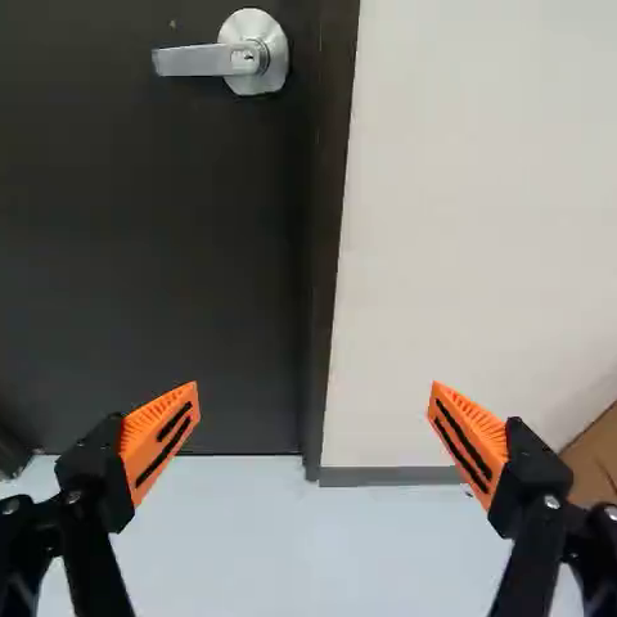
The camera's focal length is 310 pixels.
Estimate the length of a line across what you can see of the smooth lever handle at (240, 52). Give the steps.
Real span ~ 14.7 cm
Edges: (152, 52), (288, 52)
Apparent span = 288 - 152 = 136 px
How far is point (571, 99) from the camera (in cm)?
33.0
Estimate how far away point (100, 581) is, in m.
0.08
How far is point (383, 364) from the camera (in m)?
0.61
